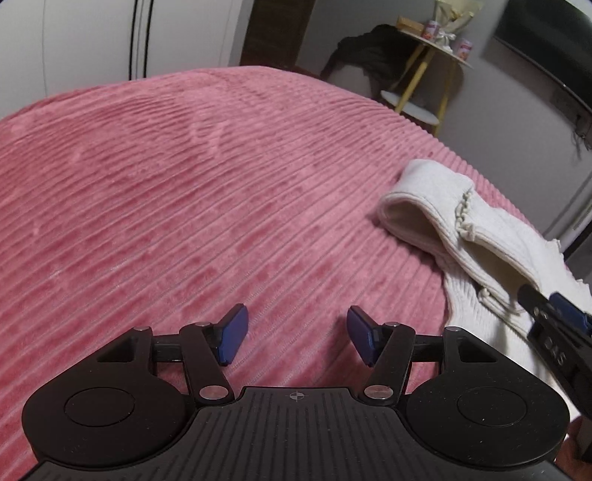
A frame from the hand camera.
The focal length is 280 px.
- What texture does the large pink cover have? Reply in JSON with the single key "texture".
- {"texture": "ribbed"}
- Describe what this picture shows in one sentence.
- A black two-fingered gripper with blue tips is held over a bed with a pink ribbed cover, with a folded white knitted item lying on the right and a small wooden-legged table in the background.
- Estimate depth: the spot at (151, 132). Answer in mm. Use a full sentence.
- In this image, the depth of the spot at (151, 132) is roughly 241 mm.
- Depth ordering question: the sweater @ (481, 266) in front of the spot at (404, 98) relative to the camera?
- yes
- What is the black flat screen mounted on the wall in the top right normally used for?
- It is normally used for watching programmes and videos.
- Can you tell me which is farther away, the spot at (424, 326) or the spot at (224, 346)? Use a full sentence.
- Comparing the spot at (424, 326) with the spot at (224, 346), the object at greater depth is the spot at (424, 326).
